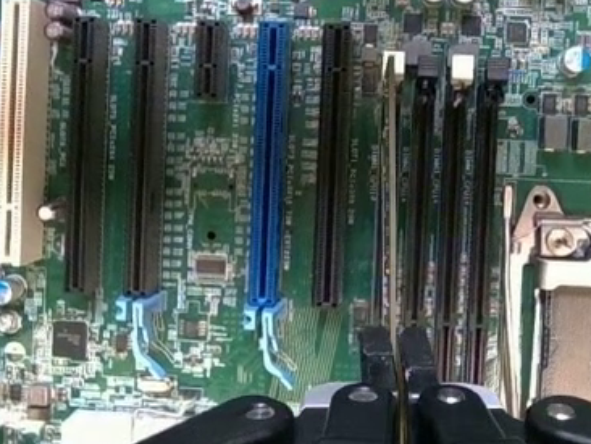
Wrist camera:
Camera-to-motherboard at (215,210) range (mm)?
215

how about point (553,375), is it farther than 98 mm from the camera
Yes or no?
Yes.

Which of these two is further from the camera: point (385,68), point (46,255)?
point (46,255)

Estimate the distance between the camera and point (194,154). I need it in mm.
214

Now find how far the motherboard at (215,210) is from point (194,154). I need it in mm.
20

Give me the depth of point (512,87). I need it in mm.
198

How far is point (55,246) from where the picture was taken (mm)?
222

